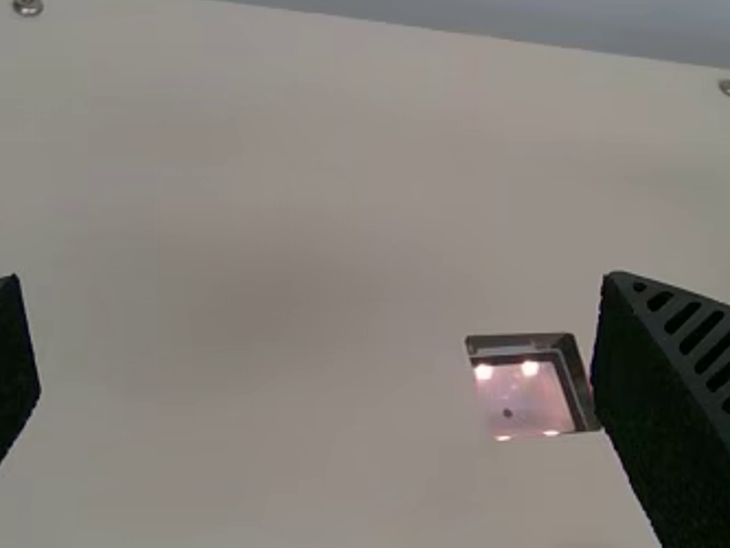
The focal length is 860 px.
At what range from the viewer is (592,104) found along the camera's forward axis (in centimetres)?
52.6

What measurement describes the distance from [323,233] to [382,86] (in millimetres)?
109

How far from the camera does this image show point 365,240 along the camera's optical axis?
41.2cm

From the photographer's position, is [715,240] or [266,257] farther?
[715,240]

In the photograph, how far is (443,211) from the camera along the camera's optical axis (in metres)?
0.44

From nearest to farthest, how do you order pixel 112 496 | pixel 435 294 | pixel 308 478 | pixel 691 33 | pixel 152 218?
pixel 112 496
pixel 308 478
pixel 152 218
pixel 435 294
pixel 691 33

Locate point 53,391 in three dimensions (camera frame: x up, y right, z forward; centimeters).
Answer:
(-4.5, -11.8, 32.4)

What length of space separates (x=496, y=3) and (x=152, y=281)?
1.042 ft

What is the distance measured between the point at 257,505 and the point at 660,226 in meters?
0.29

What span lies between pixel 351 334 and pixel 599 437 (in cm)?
12.8

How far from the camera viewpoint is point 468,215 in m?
0.44

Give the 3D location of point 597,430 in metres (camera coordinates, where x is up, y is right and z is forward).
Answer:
(-0.074, 0.110, 0.402)

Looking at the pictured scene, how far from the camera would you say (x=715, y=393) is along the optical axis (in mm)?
96

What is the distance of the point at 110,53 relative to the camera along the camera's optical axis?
1.368ft

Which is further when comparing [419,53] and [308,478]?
[419,53]

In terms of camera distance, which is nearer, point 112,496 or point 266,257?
point 112,496

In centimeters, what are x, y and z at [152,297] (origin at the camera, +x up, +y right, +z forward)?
(-1.0, -8.9, 35.8)

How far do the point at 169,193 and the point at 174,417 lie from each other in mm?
107

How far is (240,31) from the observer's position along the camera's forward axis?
1.492ft

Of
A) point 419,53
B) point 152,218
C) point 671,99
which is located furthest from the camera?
point 671,99

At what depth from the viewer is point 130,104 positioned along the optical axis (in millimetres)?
405

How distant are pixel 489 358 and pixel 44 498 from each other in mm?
203

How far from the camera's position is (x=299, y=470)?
0.34 metres
